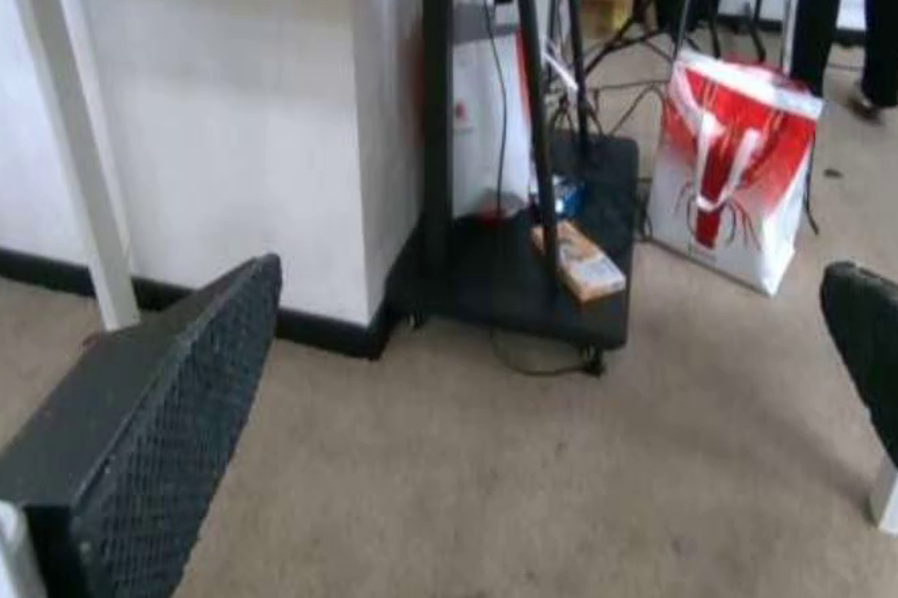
The physical width of the bag at [735, 145] comes out to 28cm.
The bag at [735, 145] is at a depth of 125cm.
